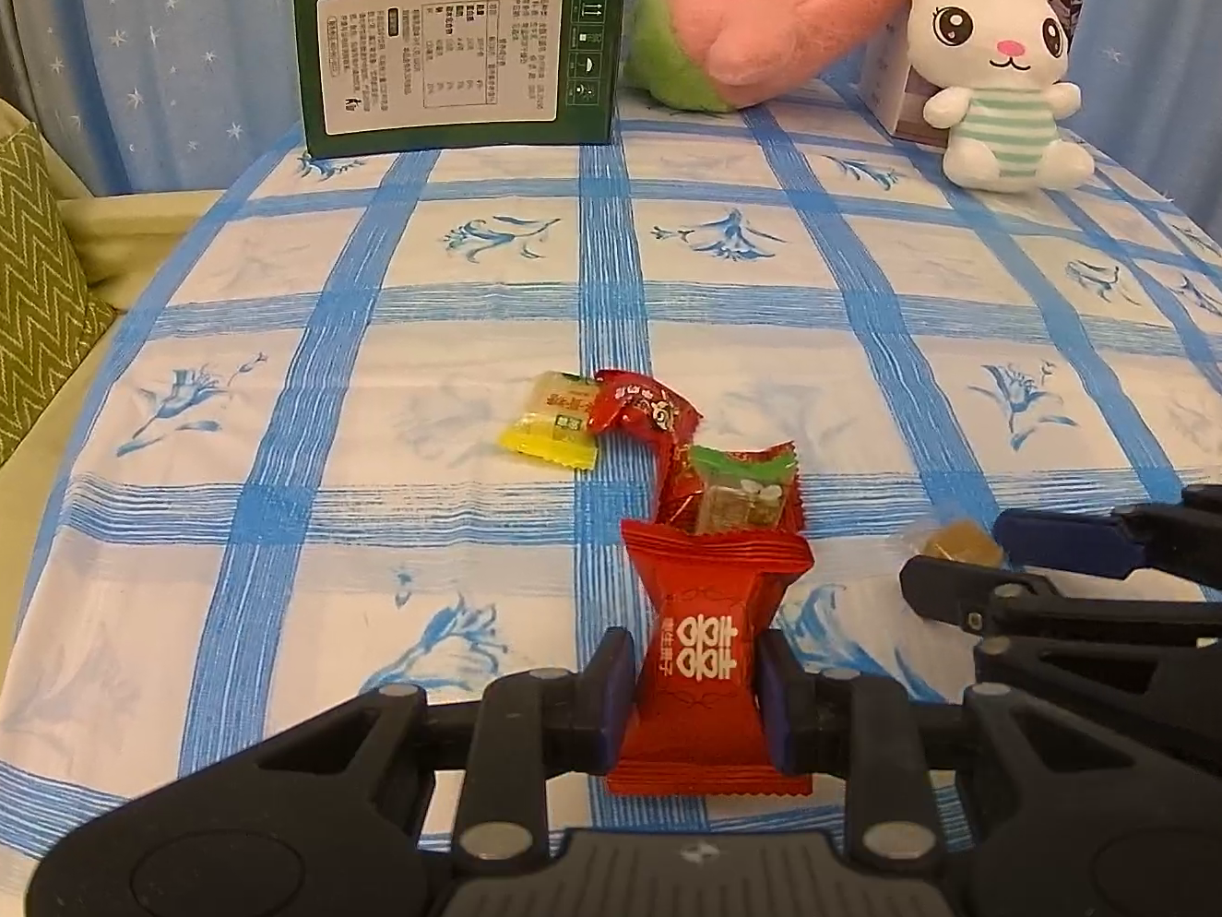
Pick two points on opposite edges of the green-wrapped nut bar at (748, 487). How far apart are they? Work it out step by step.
Physical span ≈ 2.7 cm
Endpoints: (700, 489), (795, 487)
Apparent span = √((795 - 700)² + (489 - 487)²) = 95 px
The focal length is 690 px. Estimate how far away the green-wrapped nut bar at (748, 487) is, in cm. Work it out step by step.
Distance from the camera = focal length × physical span / apparent span = 690 × 2.7 / 95 = 19.6 cm
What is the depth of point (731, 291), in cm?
29.9
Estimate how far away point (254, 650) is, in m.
0.163
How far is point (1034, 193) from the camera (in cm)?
45.3
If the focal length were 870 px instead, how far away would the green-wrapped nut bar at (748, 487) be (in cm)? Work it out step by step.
Distance from the camera = focal length × physical span / apparent span = 870 × 2.7 / 95 = 24.7 cm
